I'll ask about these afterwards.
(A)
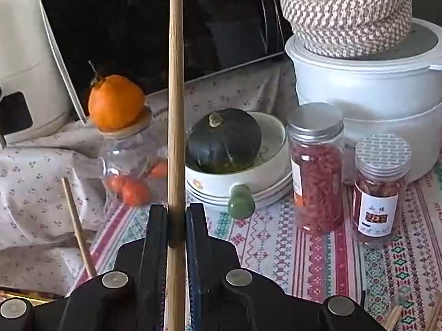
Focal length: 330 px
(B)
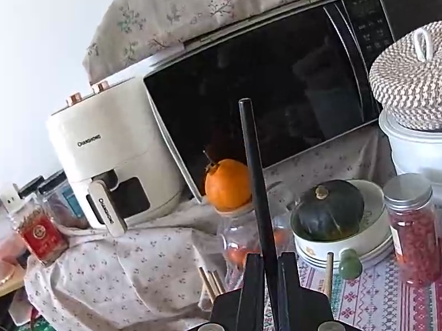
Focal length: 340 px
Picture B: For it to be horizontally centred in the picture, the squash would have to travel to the left.
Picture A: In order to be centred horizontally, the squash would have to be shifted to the right.
